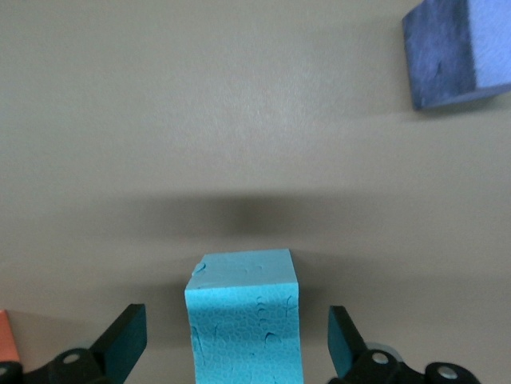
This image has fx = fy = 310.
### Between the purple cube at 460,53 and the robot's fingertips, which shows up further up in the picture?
In the picture, the purple cube at 460,53 appears further up.

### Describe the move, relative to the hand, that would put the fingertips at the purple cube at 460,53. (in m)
Relative to the gripper's fingertips, the purple cube at 460,53 is positioned 0.112 metres right, 0.134 metres up and 0.002 metres forward.

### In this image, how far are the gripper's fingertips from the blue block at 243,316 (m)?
Measured from the fingertips, the blue block at 243,316 is 0.009 metres away.

